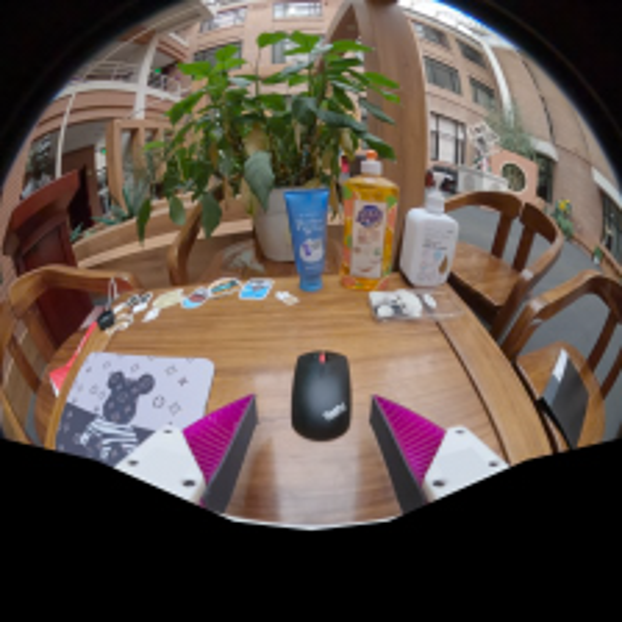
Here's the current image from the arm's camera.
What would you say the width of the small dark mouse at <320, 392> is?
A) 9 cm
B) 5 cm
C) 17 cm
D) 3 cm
B
